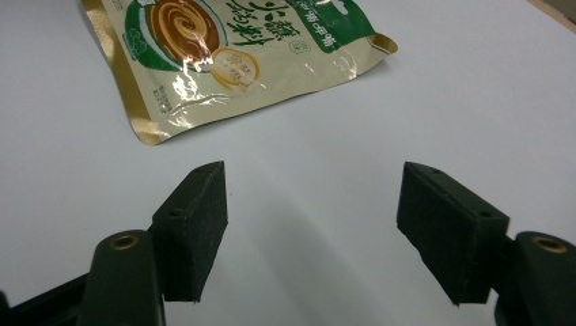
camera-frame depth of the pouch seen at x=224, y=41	7.0 inches
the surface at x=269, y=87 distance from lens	7.0 inches
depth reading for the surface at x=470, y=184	7.0 inches
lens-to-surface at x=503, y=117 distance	8.5 inches
